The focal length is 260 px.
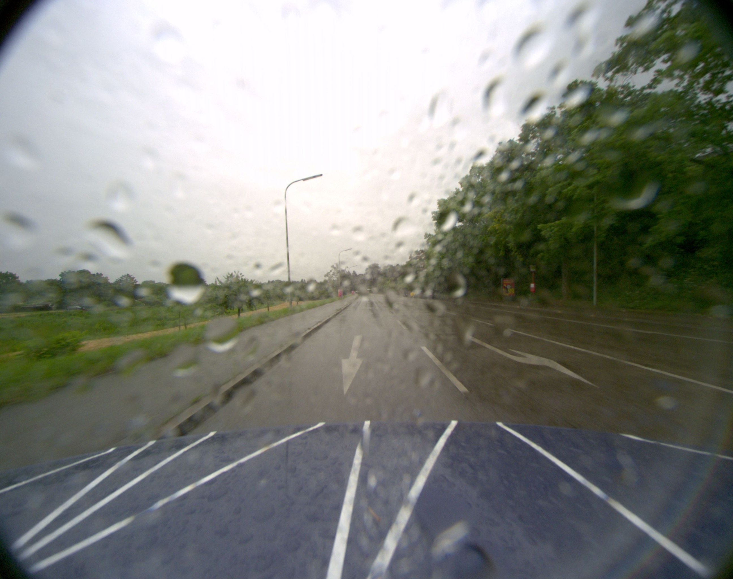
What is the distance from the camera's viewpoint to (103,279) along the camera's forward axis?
7995 centimetres

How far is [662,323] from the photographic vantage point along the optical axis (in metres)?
10.3

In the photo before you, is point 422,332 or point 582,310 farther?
point 582,310

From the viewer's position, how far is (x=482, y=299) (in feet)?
102

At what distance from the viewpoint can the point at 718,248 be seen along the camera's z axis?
1325 centimetres

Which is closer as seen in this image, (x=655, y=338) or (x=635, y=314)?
(x=655, y=338)

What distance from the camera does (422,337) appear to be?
8477 millimetres

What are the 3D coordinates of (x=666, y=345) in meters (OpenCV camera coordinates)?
(7.57, 1.34, 6.53)

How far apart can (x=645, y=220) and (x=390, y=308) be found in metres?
18.7

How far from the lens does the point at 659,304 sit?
13.2 metres

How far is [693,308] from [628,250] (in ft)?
19.8

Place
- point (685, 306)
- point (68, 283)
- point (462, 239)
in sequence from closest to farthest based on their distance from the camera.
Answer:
point (685, 306) < point (462, 239) < point (68, 283)

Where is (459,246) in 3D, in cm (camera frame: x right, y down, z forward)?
(951, -473, 2686)

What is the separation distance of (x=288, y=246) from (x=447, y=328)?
11.0 metres

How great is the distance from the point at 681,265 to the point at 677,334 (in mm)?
12118

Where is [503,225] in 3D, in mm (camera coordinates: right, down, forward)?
(11124, -5446, 21063)

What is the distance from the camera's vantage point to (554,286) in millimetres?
24872

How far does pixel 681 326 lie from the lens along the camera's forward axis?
9.45m

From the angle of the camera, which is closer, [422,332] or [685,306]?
[422,332]

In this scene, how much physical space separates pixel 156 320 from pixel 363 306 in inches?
1408

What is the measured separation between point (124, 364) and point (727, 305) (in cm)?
2072

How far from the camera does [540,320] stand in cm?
1164

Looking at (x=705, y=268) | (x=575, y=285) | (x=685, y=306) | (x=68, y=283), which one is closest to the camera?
(x=685, y=306)
